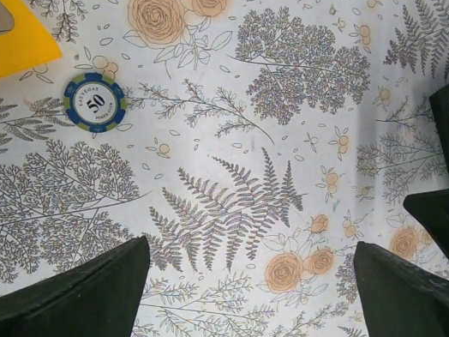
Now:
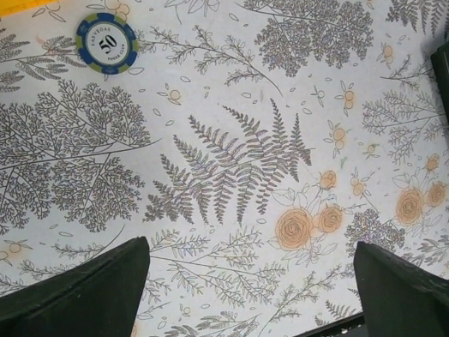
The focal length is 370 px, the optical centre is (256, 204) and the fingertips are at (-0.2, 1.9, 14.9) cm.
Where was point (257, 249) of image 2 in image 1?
[246, 293]
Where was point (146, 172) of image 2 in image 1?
[135, 225]
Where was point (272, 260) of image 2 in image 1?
[261, 302]
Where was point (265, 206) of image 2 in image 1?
[255, 252]
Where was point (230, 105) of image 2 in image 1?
[221, 156]
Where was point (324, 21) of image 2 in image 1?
[319, 67]
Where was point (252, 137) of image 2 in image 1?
[242, 186]
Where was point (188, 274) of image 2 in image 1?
[176, 319]
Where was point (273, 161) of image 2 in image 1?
[264, 208]
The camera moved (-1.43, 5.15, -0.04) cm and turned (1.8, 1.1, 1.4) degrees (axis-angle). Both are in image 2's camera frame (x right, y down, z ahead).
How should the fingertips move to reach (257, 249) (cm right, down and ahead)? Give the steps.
In image 1: (246, 293)
Lens distortion: small
Without the rotation = (246, 293) rotated by (-1.8, -1.1, -1.4) degrees = (241, 306)
Shift in y = 306 − 249 = 57 px
Pixels from centre = 306 − 204 = 102 px
Depth = (focal length × move down − pixels from centre × move ahead) ÷ shift = (370 × 5.15 − 102 × (-0.04)) ÷ 57 = (1905.5 − (-4.08)) ÷ 57 = 1909.58 ÷ 57 = 33.5 cm
Right of the camera = (x − centre x) × depth ÷ focal length = (257 − 256) × 33.5 ÷ 370 = 0.1 cm
Down from the camera = (y − centre y) × depth ÷ focal length = (249 − 204) × 33.5 ÷ 370 = 4.1 cm
From the fingertips = (right, down, depth) − fingertips = (0.1, 4.1, 33.5) − (-0.2, 1.9, 14.9) = (0.3, 2.2, 18.6) cm
Between the fingers? no
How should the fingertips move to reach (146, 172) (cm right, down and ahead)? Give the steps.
In image 1: (135, 225)
Lens distortion: small
Without the rotation = (135, 225) rotated by (-1.8, -1.1, -1.4) degrees = (127, 240)
Shift in y = 240 − 172 = 68 px
Pixels from centre = 240 − 204 = 36 px
Depth = (focal length × move down − pixels from centre × move ahead) ÷ shift = (370 × 5.15 − 36 × (-0.04)) ÷ 68 = (1905.5 − (-1.44)) ÷ 68 = 1906.94 ÷ 68 = 28.0 cm
Right of the camera = (x − centre x) × depth ÷ focal length = (146 − 256) × 28.0 ÷ 370 = -8.3 cm
Down from the camera = (y − centre y) × depth ÷ focal length = (172 − 204) × 28.0 ÷ 370 = -2.4 cm
From the fingertips = (right, down, depth) − fingertips = (-8.3, -2.4, 28.0) − (-0.2, 1.9, 14.9) = (-8.1, -4.3, 13.1) cm
Between the fingers? no
